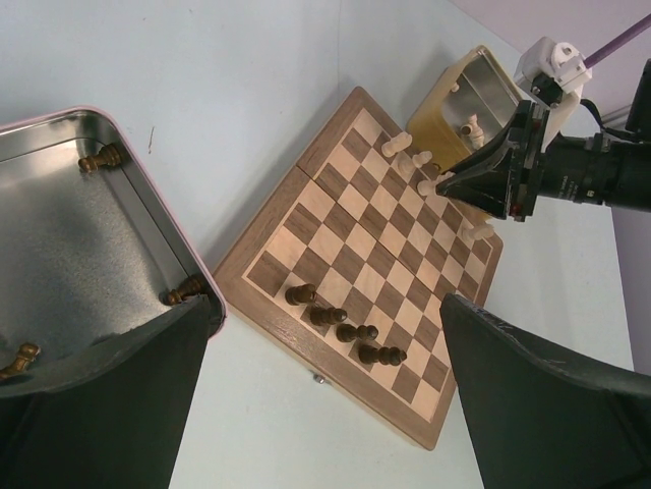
From this vantage point, how far off is the spot at (34,414)?
=> around 2.4 inches
For the log: distance between the spot at (394,159) and the spot at (560,83)?
=> around 7.4 inches
Of the spot at (405,124) and the spot at (488,331), which is a longer way from the camera?
=> the spot at (405,124)
Could you tell me how far apart the spot at (405,124) and the spot at (156,339) really are?
=> around 18.4 inches
Find the depth of the spot at (156,339).
=> around 4.1 inches
Estimate the distance that separates the spot at (573,189) and the spot at (34,414).
=> around 15.5 inches
